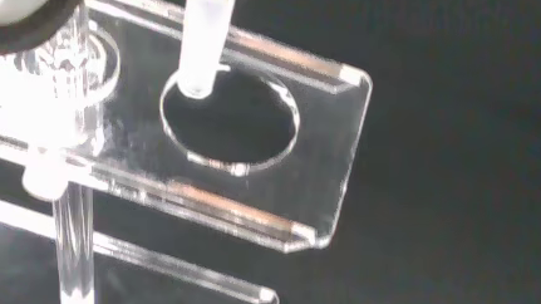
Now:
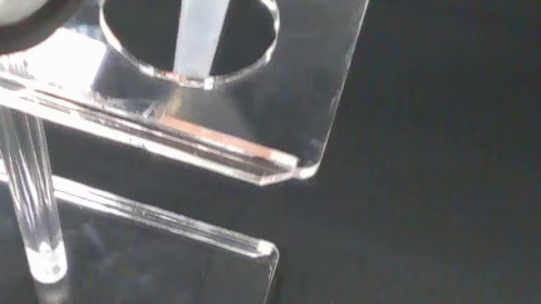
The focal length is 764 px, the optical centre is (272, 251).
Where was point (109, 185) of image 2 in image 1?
[131, 236]
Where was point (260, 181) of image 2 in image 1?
[284, 249]
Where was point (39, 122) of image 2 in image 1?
[91, 191]
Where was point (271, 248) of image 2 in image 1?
[272, 295]
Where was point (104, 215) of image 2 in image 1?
[125, 264]
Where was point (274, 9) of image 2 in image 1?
[292, 105]
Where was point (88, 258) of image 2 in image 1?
[110, 302]
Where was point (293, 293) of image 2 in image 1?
out of view
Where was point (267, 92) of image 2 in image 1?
[289, 176]
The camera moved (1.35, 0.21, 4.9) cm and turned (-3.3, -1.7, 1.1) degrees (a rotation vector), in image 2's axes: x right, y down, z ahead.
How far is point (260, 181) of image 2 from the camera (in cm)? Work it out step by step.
Match in image 1: (284, 249)
Lens distortion: small
Without the rotation = (284, 249) rotated by (3.3, 1.7, -1.1) degrees = (306, 204)
Parallax in x = 306 - 260 = 46 px
Pixels from centre = 306 - 272 = 34 px
Depth = (focal length · move right - pixels from centre · move ahead) / parallax = (764 · 1.35 - 34 · 4.9) / 46 = (1031.4 - 166.6) / 46 = 864.8 / 46 = 18.8 cm
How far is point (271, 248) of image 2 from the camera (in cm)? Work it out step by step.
Match in image 1: (272, 295)
Lens distortion: small
Without the rotation = (272, 295) rotated by (3.3, 1.7, -1.1) degrees = (295, 251)
Parallax in x = 295 - 271 = 24 px
Pixels from centre = 295 - 272 = 23 px
Depth = (focal length · move right - pixels from centre · move ahead) / parallax = (764 · 1.35 - 23 · 4.9) / 24 = (1031.4 - 112.7) / 24 = 918.7 / 24 = 38.3 cm
